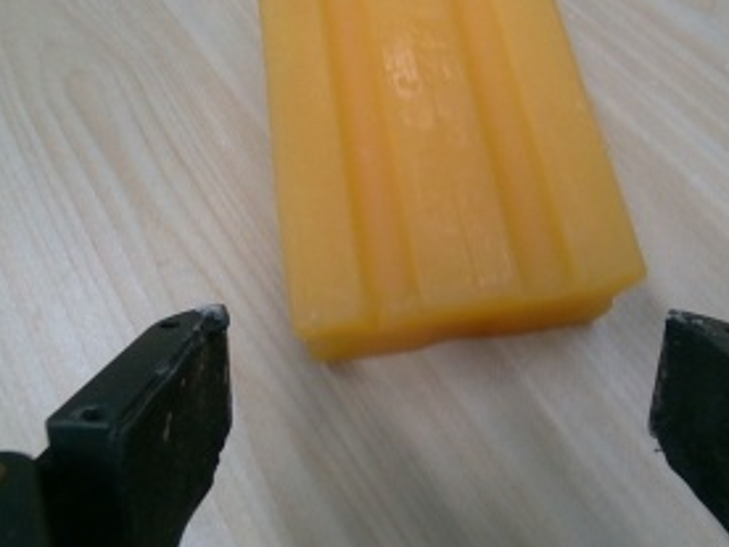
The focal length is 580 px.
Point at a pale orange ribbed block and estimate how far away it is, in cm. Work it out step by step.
Position in the image: (458, 233)
Edges: (275, 172), (598, 137)
Size in pixels = √((598 − 275)² + (172 − 137)²) = 325 px
True size ≈ 7.2 cm
Distance from the camera = focal length × true size ÷ size in pixels = 580 × 7.2 ÷ 325 = 12.8 cm
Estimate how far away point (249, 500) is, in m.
0.133
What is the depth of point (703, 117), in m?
0.160
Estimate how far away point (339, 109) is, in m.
0.129
